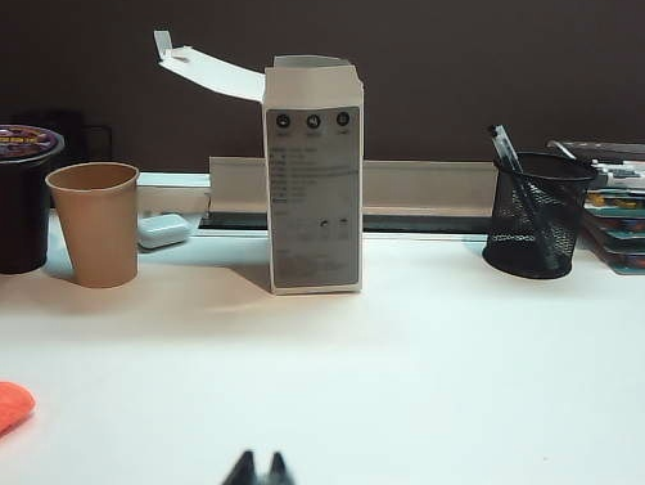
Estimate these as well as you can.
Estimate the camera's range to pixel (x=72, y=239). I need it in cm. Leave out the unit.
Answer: 49.3
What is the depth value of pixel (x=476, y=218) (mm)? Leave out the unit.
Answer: 686
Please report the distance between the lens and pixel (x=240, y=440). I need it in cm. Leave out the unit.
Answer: 35.0
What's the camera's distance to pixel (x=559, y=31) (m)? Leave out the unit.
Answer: 0.667
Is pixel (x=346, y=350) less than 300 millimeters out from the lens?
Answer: No
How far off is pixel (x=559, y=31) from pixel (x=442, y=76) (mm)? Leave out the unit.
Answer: 137
